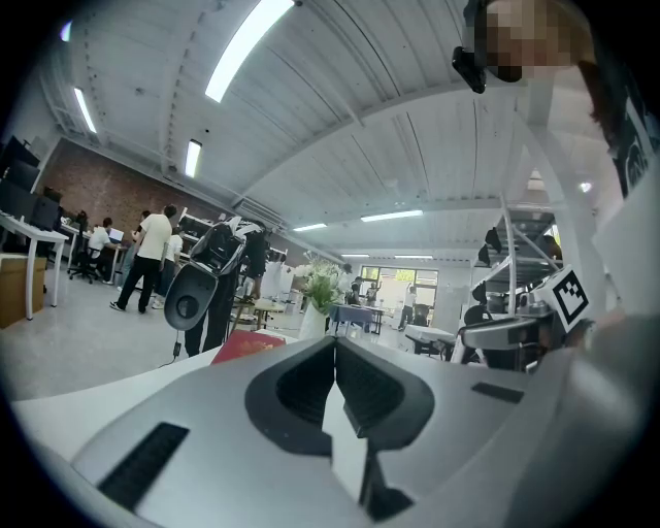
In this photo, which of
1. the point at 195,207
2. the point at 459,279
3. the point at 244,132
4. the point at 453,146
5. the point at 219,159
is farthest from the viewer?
the point at 459,279

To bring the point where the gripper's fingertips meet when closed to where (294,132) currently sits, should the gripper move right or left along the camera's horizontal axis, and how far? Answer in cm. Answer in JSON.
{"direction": "left", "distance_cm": 51.5}

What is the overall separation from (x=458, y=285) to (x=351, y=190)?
169.95 inches

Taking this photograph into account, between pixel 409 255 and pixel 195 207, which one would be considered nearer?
pixel 195 207

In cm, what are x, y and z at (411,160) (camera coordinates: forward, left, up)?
(180.6, -112.2, 144.3)

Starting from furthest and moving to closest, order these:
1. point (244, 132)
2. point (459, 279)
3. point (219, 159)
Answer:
point (459, 279) → point (219, 159) → point (244, 132)

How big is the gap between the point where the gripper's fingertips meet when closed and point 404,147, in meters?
2.384

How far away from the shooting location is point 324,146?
6.291 feet

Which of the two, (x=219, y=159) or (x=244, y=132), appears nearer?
(x=244, y=132)

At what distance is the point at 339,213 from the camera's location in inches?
149.53

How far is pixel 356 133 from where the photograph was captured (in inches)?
63.72

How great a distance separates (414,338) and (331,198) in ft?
9.742

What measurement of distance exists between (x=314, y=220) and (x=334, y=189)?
61.00 inches

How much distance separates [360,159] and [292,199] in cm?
198.7

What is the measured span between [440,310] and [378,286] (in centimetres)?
225.8

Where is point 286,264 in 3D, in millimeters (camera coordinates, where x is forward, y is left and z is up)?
(4675, 1404, -43)

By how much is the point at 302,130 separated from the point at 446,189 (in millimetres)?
2390

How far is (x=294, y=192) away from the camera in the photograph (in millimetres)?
3189

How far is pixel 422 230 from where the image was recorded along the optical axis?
11.836ft

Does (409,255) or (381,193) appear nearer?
(381,193)

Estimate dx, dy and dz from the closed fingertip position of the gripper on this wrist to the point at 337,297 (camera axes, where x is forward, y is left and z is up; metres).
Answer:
(0.311, -0.008, -0.041)

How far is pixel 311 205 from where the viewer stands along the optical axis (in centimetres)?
365.2

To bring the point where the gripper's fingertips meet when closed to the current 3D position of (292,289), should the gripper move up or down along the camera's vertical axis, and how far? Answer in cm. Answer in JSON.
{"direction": "down", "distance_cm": 85.2}

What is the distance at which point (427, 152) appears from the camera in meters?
1.590

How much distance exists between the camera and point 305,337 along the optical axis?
40.6 centimetres

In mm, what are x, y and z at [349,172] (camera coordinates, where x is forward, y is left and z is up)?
(2361, -286, 1503)

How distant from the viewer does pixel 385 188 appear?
254.7 cm
